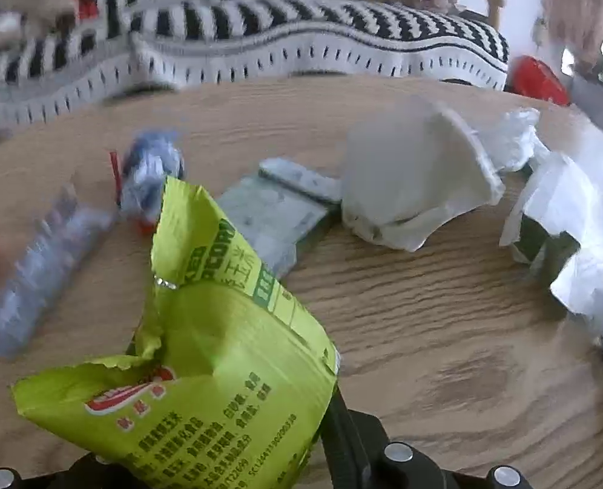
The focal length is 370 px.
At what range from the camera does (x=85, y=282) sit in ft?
0.534

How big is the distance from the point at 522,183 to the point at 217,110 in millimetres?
267

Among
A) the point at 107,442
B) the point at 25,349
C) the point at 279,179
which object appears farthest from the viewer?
the point at 279,179

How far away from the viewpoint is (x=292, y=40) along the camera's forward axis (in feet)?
2.464

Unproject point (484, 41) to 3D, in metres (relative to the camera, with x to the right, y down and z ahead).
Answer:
(0.549, -0.606, 0.882)

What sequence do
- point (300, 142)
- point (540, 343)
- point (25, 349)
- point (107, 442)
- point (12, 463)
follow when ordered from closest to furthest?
point (107, 442) < point (12, 463) < point (25, 349) < point (540, 343) < point (300, 142)

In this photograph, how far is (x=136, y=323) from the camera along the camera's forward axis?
0.484 feet

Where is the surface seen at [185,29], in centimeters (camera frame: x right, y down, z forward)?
(-22.9, -47.8, 68.6)

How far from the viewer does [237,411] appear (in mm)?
64

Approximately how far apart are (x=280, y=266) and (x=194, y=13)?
32.03 inches

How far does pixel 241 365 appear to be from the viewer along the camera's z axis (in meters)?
0.066

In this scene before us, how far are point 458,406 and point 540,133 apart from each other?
0.385 metres

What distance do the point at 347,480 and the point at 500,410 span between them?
0.095m

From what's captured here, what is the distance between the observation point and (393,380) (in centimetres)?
13.6

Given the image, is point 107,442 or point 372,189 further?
point 372,189

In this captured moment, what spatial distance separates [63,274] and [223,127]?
0.180 meters

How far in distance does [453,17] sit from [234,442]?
1.261m

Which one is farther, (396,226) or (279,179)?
(279,179)

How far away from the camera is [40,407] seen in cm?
5.1

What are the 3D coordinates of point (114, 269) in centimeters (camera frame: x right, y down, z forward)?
(-9.3, 1.1, 17.0)

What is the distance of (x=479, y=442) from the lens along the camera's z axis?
0.382 ft

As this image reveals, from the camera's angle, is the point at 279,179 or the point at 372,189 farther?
the point at 279,179

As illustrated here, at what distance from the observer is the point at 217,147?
266mm
